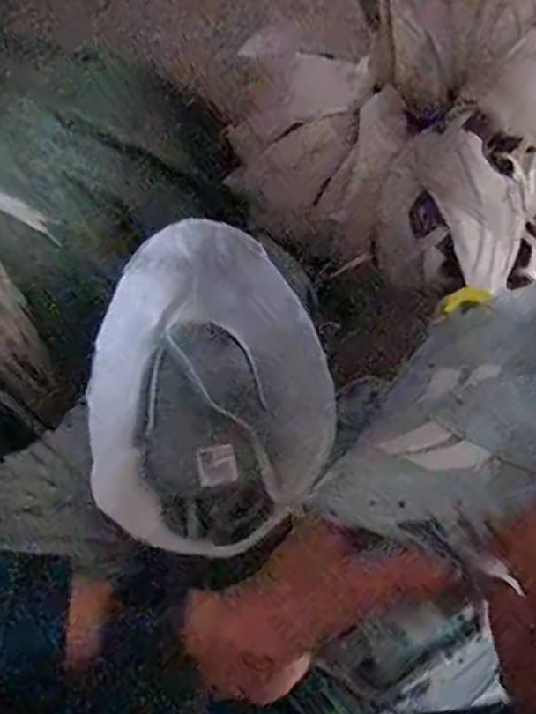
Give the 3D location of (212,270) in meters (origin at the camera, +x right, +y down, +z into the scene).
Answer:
(-0.039, -0.061, 0.461)

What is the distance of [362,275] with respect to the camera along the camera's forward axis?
25.18 inches

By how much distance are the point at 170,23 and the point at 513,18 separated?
355 millimetres

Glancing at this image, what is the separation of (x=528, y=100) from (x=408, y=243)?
195mm

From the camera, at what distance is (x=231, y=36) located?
710mm

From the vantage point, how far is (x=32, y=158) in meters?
0.68

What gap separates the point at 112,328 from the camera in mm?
432

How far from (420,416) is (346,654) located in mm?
142

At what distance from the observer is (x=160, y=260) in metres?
0.45

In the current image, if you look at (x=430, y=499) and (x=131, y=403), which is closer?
(x=430, y=499)

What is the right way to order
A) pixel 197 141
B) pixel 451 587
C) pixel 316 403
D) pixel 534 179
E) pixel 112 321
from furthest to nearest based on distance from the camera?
pixel 197 141
pixel 534 179
pixel 316 403
pixel 112 321
pixel 451 587

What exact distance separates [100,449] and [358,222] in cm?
35.1

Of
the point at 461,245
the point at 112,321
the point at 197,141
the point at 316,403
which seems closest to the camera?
the point at 112,321

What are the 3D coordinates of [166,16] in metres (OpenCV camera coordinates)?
(-0.108, -0.360, 0.688)

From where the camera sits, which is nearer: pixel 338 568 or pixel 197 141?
pixel 338 568

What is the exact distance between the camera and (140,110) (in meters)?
0.72

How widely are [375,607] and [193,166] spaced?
55.6cm

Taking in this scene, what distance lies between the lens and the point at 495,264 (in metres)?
0.61

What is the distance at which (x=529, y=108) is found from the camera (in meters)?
0.65

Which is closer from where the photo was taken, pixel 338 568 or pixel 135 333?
pixel 338 568

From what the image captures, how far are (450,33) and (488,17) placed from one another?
4.0 centimetres

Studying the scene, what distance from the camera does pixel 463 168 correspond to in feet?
1.96

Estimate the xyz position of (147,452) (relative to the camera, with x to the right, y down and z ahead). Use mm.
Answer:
(-82, 65, 451)
